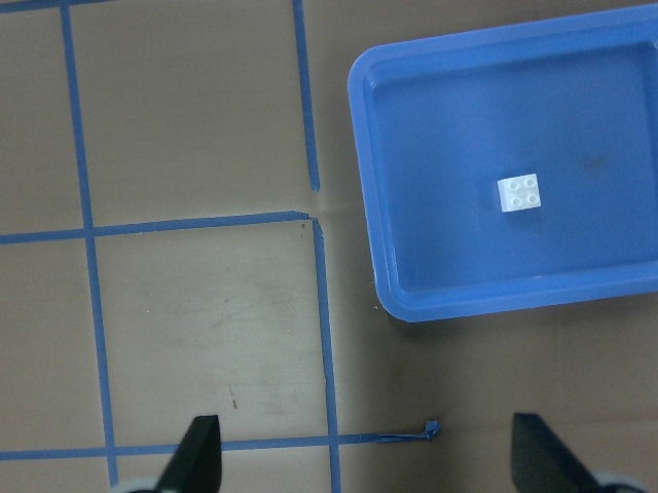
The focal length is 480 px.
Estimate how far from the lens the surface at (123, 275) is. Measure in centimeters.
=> 50.4 centimetres
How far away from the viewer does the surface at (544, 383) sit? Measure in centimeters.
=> 49.1 centimetres
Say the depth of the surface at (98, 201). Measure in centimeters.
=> 50.1 centimetres
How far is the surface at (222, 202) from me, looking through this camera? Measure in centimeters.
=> 49.6 centimetres
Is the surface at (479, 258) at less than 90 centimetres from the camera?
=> yes
